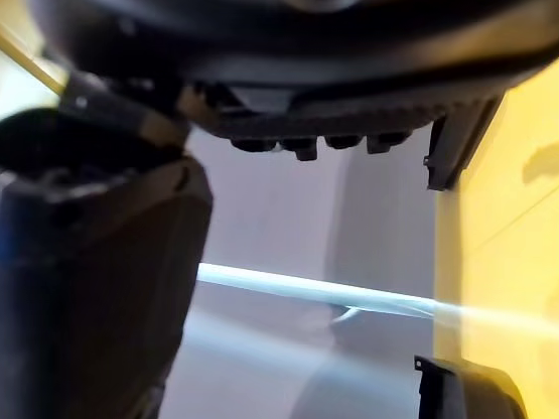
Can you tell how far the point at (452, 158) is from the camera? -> 16.0 in
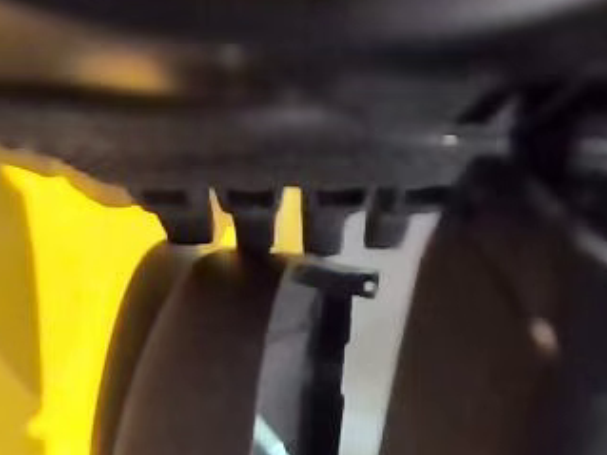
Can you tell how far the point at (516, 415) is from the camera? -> 2.0 in
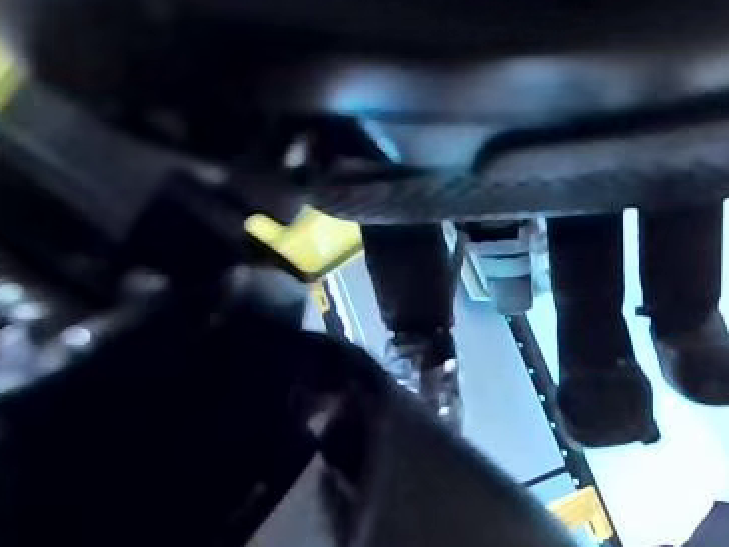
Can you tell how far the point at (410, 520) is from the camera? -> 2.4 in
